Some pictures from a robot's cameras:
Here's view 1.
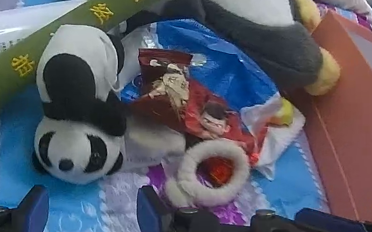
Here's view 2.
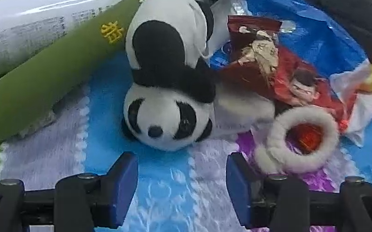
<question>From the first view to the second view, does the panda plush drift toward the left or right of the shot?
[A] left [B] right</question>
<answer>[B]</answer>
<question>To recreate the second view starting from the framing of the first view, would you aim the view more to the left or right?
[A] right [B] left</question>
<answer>[B]</answer>
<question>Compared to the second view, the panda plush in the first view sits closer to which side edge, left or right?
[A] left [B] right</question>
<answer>[A]</answer>
